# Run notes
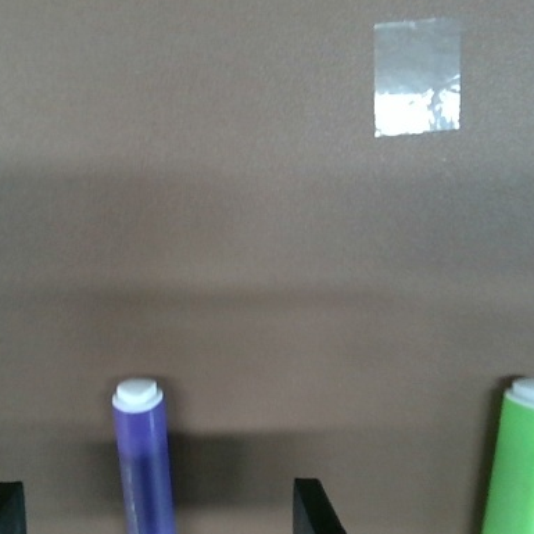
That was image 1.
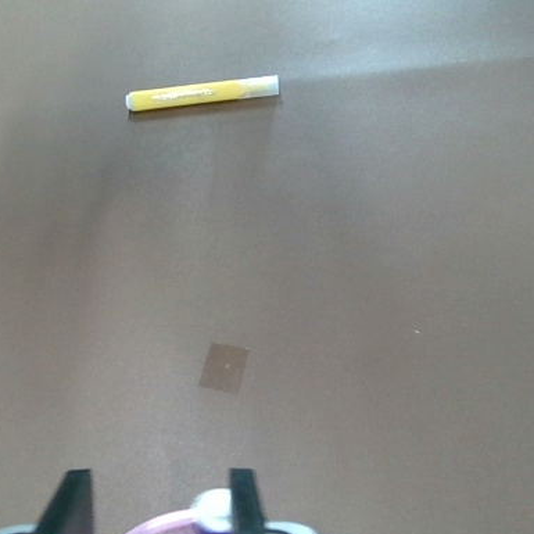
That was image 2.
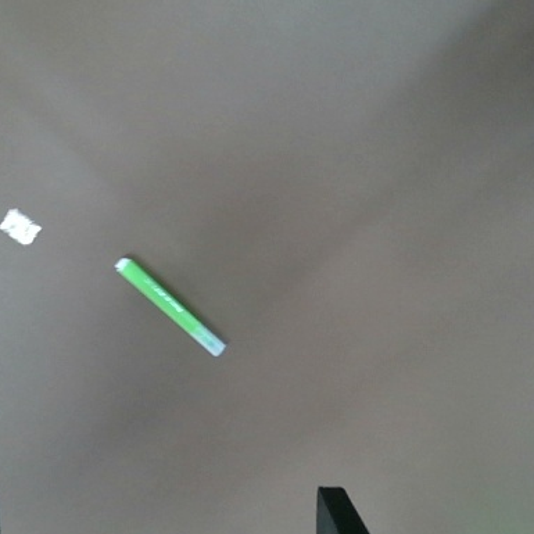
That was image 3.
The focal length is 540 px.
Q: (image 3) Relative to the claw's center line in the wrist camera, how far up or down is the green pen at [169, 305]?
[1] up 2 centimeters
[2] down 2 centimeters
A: 1
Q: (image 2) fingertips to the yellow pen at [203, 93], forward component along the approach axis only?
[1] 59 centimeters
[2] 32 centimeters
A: 2
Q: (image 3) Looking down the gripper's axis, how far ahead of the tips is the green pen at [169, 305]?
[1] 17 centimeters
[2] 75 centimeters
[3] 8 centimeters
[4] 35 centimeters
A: 4
